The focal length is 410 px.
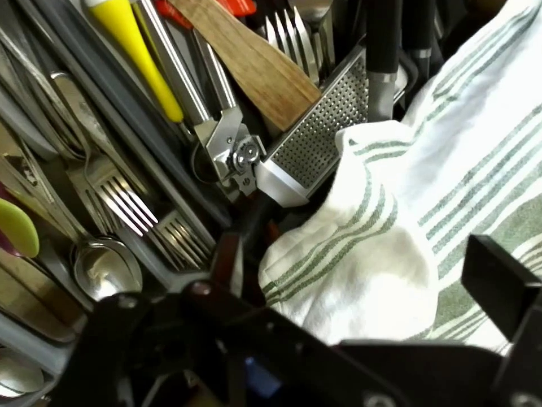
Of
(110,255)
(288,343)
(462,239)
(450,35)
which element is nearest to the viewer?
(288,343)

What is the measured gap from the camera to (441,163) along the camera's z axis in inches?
13.95

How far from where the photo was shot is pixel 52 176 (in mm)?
326

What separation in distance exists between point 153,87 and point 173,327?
255 mm

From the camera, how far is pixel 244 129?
1.211 feet

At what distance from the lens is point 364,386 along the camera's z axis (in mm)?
72

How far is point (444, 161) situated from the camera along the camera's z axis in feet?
1.157

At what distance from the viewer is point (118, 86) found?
0.309 meters

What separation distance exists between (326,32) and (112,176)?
0.221 metres

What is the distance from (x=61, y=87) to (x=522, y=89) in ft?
1.216

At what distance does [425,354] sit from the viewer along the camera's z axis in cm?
9.2

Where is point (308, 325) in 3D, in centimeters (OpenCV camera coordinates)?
(3.0, 9.7, 33.1)

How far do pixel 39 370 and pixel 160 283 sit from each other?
0.435ft

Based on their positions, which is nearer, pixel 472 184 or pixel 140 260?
pixel 472 184

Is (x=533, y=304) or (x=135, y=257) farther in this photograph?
(x=135, y=257)

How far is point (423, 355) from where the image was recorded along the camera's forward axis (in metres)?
0.091

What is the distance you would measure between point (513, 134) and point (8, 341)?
0.459 meters

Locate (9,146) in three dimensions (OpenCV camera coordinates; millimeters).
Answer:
(-188, -41, 299)

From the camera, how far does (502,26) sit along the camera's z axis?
0.370 meters

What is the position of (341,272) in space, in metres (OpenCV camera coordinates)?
(0.058, 0.057, 0.342)

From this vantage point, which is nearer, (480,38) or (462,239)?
(462,239)

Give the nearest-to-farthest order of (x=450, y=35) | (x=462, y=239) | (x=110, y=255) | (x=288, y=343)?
(x=288, y=343) → (x=462, y=239) → (x=110, y=255) → (x=450, y=35)

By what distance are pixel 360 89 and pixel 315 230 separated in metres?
0.146
